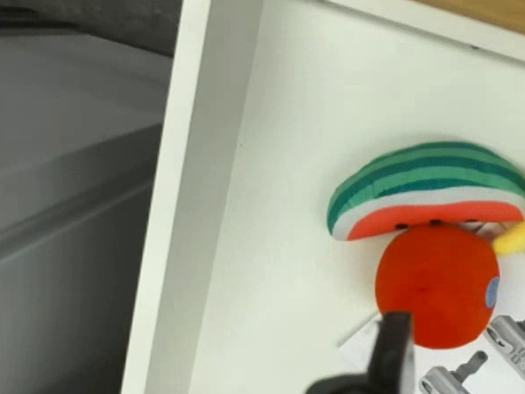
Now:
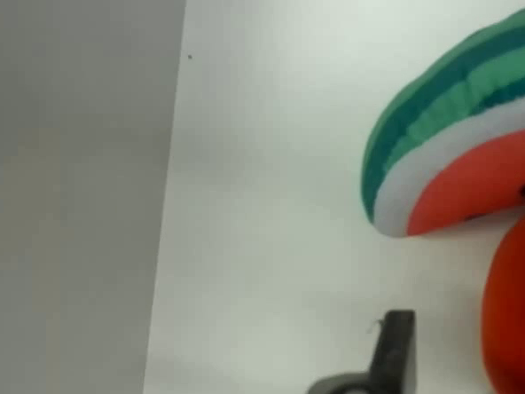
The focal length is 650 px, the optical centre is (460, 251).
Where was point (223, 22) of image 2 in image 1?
[260, 134]
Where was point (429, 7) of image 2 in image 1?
[359, 135]
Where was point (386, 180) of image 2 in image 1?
[338, 220]
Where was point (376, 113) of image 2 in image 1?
[333, 180]
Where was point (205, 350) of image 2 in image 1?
[242, 288]
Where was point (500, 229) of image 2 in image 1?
[390, 235]
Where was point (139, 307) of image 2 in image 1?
[212, 266]
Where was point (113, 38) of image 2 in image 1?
[219, 153]
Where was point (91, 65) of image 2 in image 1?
[213, 167]
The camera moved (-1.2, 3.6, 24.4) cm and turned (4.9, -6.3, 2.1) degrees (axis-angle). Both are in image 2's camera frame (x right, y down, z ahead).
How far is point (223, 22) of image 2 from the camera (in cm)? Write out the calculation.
Match in image 1: (260, 134)
Lens distortion: small
Without the rotation = (260, 134) rotated by (-4.9, 6.3, -2.1) degrees = (335, 199)
Parallax in y = 199 - 22 = 177 px
Pixels from centre = 199 - 251 = -52 px
Depth = (focal length * move down - pixels from centre * move ahead) / parallax = (650 * 3.6 - (-52) * 24.4) / 177 = (2340 - (-1268.8)) / 177 = 3608.8 / 177 = 20.4 cm
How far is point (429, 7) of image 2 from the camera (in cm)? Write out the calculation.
Match in image 1: (359, 135)
Lens distortion: small
Without the rotation = (359, 135) rotated by (-4.9, 6.3, -2.1) degrees = (429, 195)
Parallax in y = 195 - 7 = 188 px
Pixels from centre = 195 - 251 = -56 px
Depth = (focal length * move down - pixels from centre * move ahead) / parallax = (650 * 3.6 - (-56) * 24.4) / 188 = (2340 - (-1366.4)) / 188 = 3706.4 / 188 = 19.7 cm
